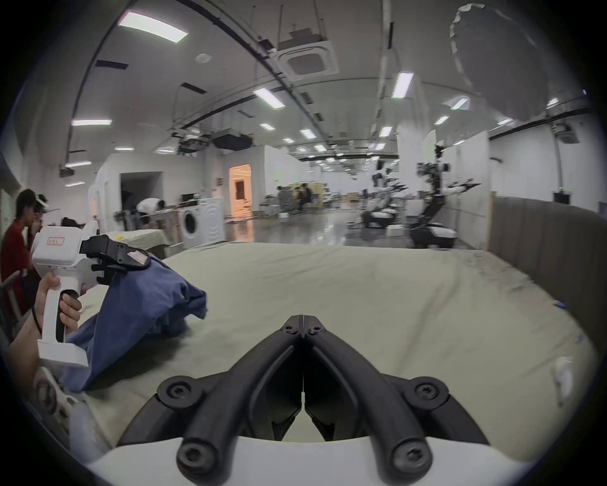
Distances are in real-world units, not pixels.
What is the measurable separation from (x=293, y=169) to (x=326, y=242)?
587.4 centimetres

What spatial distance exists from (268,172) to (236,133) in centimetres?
213.5

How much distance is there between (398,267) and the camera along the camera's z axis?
2.232ft

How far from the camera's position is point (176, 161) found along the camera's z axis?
18.536ft

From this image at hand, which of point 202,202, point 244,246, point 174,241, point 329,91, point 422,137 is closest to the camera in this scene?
point 244,246

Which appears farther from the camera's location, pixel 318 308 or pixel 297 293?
pixel 297 293

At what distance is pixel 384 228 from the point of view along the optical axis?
378.3cm

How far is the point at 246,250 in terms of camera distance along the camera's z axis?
3.358 feet

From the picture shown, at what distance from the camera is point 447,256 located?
2.465ft

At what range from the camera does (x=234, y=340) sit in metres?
0.336

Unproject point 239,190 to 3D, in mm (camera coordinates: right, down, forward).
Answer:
(-2950, -2448, 7753)

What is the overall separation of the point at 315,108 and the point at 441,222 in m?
6.744

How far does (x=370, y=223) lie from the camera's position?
12.803 ft

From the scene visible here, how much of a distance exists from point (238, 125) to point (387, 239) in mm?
7742

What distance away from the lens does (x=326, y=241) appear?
309.9cm

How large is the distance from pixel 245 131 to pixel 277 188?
10.226ft

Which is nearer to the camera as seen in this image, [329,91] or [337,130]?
[329,91]

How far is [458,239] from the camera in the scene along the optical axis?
2529 mm

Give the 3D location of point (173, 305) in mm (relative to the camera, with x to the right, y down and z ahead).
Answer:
(-209, 99, 230)

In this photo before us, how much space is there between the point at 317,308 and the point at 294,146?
854.5 cm

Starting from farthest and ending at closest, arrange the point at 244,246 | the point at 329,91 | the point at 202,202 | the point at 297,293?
the point at 329,91, the point at 202,202, the point at 244,246, the point at 297,293

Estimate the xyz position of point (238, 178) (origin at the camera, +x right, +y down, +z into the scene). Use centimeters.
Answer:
(-295.7, -295.2, 758.2)

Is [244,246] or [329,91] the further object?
[329,91]
